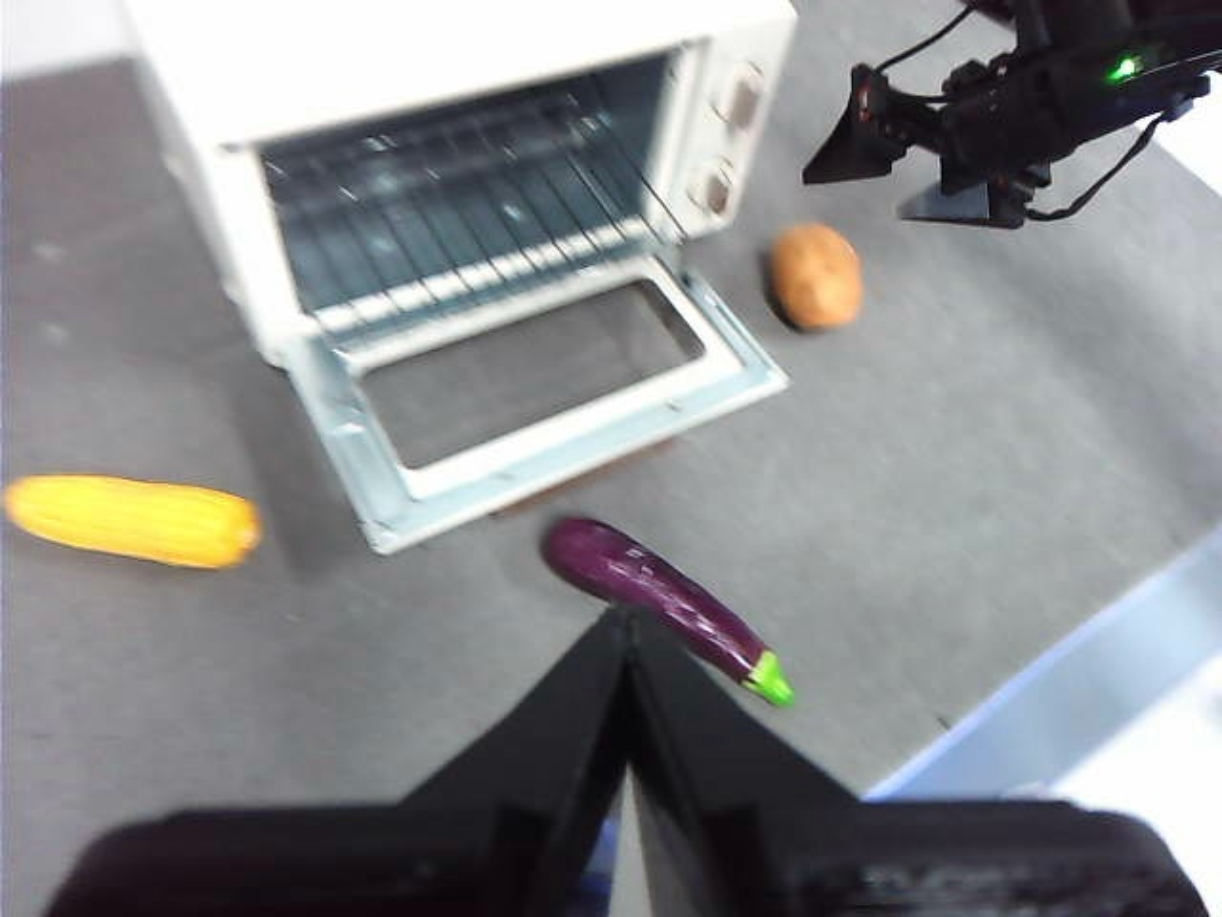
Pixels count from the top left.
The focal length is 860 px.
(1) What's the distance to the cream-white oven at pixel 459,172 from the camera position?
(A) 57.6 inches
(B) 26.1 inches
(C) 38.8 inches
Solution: B
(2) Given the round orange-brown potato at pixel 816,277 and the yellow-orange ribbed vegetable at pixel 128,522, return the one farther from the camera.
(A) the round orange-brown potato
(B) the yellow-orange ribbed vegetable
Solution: A
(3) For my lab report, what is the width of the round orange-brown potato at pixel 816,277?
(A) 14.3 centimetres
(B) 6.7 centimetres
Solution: B
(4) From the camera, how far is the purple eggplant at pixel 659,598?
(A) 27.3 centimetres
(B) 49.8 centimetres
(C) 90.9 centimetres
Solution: B
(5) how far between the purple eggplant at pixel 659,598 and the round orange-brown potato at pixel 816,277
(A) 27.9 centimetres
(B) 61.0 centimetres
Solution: A
